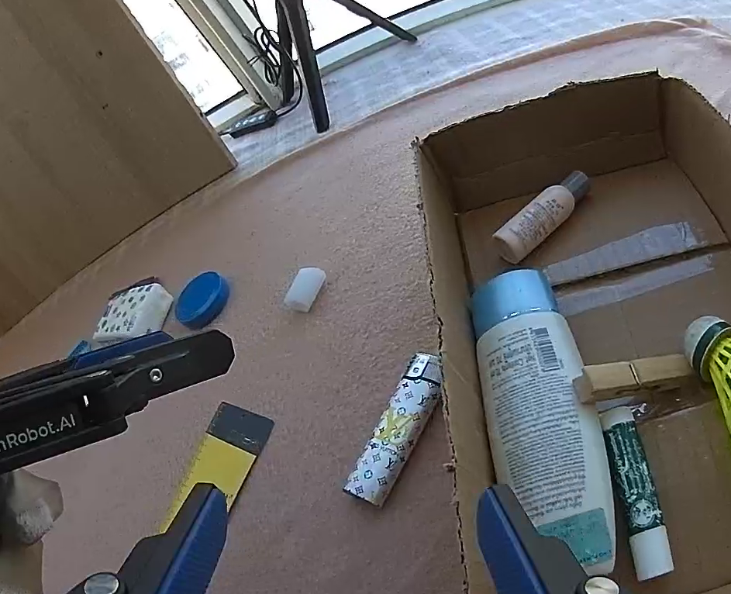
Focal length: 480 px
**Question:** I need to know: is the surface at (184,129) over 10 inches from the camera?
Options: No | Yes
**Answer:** Yes

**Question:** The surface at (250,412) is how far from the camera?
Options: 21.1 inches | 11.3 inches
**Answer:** 11.3 inches

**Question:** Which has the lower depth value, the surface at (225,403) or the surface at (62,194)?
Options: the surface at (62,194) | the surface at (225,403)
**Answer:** the surface at (225,403)

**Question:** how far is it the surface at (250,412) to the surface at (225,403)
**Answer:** 1.0 inches.

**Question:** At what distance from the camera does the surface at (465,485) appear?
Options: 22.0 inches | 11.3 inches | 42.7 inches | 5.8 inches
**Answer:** 5.8 inches

